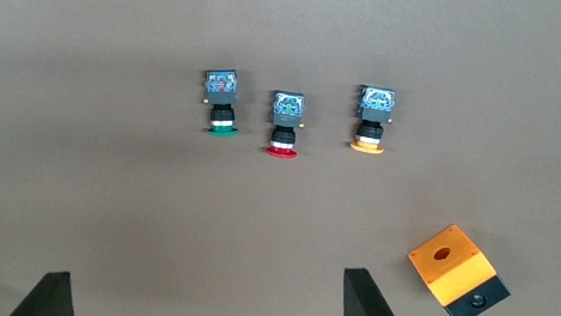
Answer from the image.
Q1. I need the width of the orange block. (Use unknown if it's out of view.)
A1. 7.3 cm

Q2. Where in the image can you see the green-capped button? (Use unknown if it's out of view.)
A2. (220, 102)

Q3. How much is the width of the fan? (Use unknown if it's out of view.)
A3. unknown

